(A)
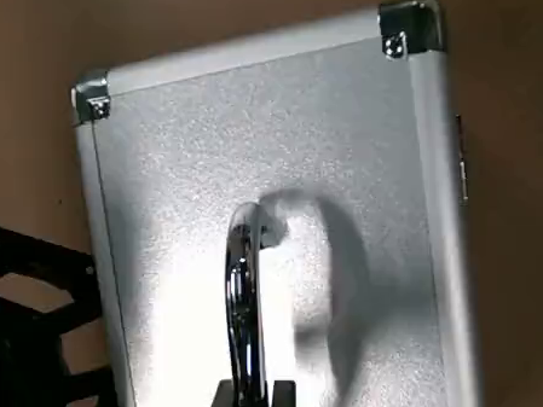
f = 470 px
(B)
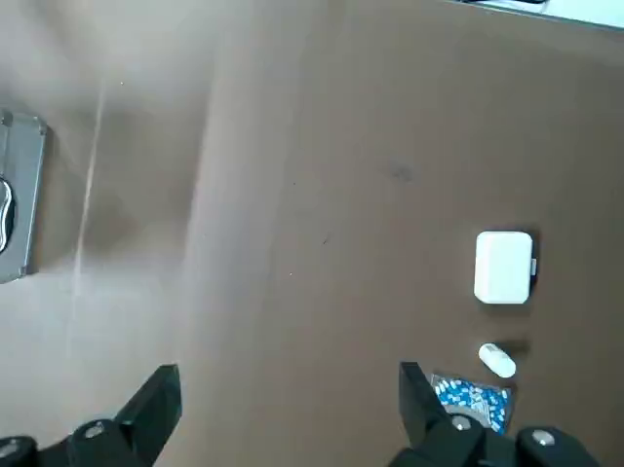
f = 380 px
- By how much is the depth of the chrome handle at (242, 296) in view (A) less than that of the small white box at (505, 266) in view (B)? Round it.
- 0.42 meters
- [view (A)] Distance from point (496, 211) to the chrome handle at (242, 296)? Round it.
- 0.23 meters
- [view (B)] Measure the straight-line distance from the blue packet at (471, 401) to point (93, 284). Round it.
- 0.63 meters
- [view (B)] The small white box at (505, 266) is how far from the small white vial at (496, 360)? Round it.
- 0.14 meters
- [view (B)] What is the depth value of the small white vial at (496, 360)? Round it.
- 0.56 meters
